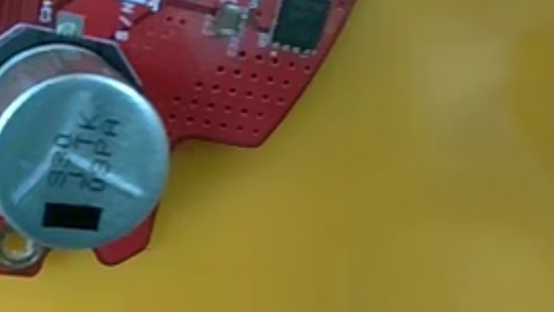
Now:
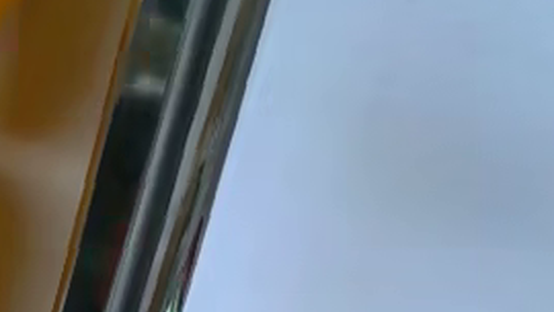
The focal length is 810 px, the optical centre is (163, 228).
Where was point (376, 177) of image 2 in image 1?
out of view
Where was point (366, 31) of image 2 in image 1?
out of view
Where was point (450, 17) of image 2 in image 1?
out of view
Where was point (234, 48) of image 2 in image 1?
out of view
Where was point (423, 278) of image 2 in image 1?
out of view
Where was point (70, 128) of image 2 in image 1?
out of view
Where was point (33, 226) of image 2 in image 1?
out of view
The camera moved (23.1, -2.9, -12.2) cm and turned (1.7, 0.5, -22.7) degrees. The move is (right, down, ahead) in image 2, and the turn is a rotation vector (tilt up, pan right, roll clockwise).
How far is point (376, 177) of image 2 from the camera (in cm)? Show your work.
Match in image 1: out of view, so can't triangulate
Estimated depth ≈ 19.4 cm
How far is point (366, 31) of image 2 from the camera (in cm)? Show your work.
Match in image 1: out of view, so can't triangulate
Estimated depth ≈ 18.3 cm
